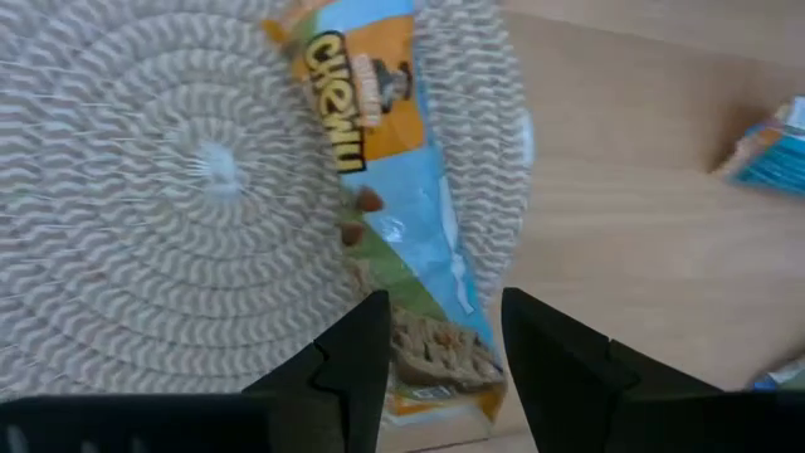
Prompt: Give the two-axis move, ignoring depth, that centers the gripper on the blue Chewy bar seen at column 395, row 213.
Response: Left by 0.5 inches and up by 0.9 inches

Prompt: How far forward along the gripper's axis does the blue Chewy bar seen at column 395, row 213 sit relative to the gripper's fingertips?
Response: 0.3 inches

